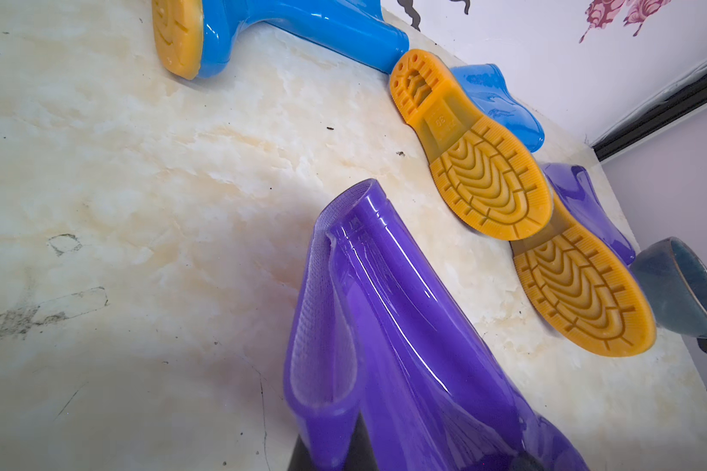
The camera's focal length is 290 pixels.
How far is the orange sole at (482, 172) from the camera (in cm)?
32.1
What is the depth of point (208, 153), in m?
0.22
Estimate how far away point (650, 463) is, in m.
0.31
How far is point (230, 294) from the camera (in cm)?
19.1
